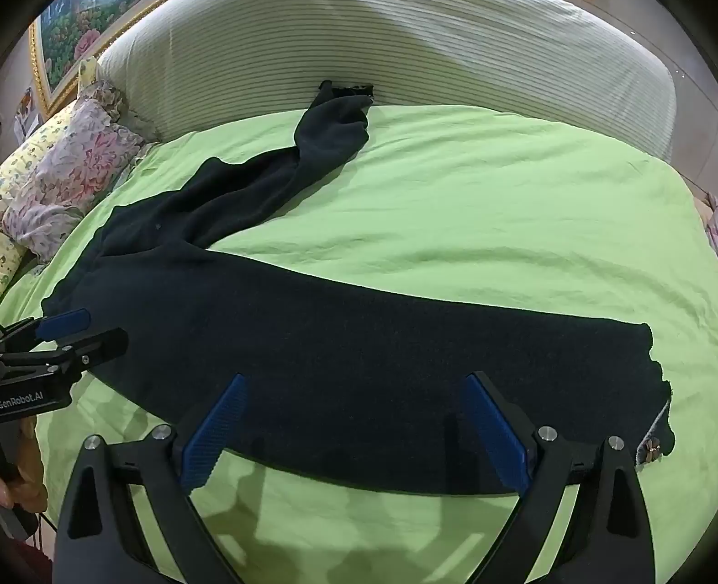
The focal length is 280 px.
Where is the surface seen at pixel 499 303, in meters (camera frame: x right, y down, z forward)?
(0.095, 0.008, 0.173)

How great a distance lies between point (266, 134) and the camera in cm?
35.7

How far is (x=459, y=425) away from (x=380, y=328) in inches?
3.02

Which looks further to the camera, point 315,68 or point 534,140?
point 315,68

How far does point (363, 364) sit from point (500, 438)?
0.319 ft

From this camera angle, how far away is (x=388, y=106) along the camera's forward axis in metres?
0.364

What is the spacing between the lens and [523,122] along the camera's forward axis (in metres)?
0.311

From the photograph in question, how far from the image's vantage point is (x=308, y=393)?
6.15 inches

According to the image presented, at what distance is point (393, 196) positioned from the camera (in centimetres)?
25.2

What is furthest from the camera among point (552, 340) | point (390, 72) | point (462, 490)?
point (390, 72)

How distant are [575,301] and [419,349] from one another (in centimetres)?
12.6

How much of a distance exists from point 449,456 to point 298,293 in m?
0.143

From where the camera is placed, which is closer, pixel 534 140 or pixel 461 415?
pixel 461 415

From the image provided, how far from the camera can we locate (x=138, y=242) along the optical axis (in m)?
0.246

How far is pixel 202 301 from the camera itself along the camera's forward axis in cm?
19.7

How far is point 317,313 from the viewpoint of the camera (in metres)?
0.185

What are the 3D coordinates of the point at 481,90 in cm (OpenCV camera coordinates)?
(20.9, -34.1, 35.0)

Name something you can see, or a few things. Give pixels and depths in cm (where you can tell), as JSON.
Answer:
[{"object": "green bed sheet", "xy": [494, 199], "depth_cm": 23.3}, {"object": "white striped padded headboard", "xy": [403, 57], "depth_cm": 33.3}, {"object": "hem", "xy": [653, 383]}]
